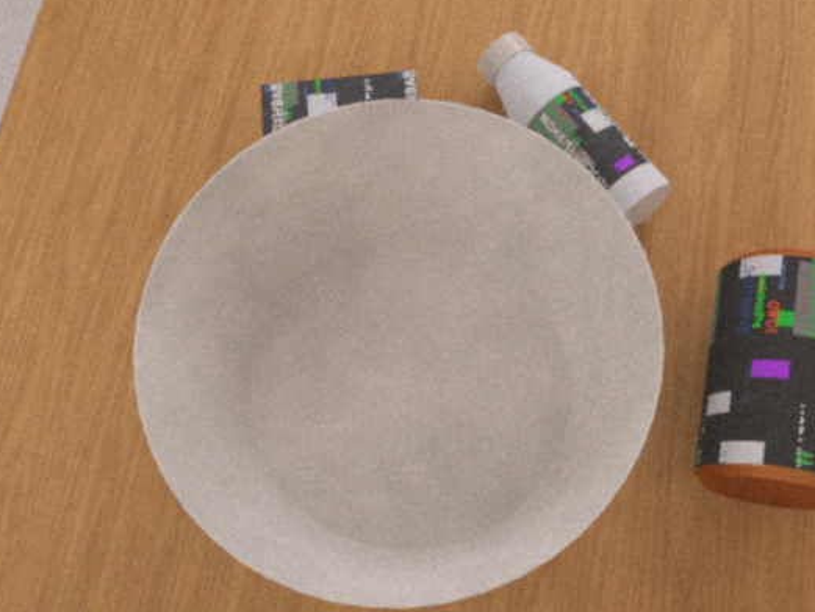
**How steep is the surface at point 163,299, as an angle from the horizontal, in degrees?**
72°

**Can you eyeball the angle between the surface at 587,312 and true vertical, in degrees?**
19°

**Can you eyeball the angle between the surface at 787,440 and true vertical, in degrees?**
82°

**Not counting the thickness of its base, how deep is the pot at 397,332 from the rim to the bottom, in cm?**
9 cm

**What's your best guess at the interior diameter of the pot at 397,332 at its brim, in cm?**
23 cm

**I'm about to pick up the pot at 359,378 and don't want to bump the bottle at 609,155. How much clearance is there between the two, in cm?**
4 cm

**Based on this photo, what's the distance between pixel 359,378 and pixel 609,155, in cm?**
17 cm

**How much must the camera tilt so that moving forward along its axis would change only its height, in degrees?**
19°

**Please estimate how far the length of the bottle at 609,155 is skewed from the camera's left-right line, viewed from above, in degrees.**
54°

